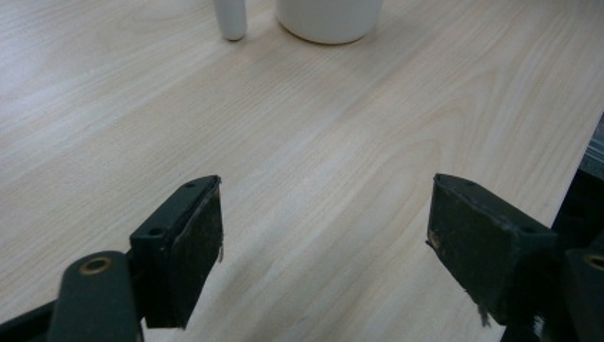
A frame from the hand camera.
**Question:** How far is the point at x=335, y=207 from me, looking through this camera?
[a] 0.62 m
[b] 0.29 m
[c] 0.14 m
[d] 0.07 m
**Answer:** c

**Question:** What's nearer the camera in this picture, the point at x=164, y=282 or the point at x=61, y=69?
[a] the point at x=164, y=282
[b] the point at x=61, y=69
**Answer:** a

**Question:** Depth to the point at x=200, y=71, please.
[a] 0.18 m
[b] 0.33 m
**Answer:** a

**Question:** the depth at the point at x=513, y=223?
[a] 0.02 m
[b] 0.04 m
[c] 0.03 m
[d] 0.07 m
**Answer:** d

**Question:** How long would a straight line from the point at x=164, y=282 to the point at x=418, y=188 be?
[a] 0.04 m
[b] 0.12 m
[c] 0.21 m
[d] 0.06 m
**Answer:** b

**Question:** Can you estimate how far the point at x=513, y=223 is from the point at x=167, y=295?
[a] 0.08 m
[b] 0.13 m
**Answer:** a

